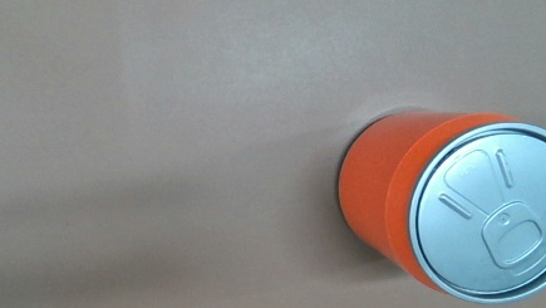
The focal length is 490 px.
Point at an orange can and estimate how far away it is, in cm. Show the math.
Pixel: (476, 200)
Endpoints: (434, 288), (493, 113)
Size in the image = sqrt((493 - 434)^2 + (288 - 113)^2) = 185 px
Actual size ≈ 16.5 cm
Depth = focal length * actual size / size in the image = 490 * 16.5 / 185 = 43.7 cm
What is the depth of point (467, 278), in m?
0.439
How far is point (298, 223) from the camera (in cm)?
63.5
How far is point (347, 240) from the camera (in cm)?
64.1
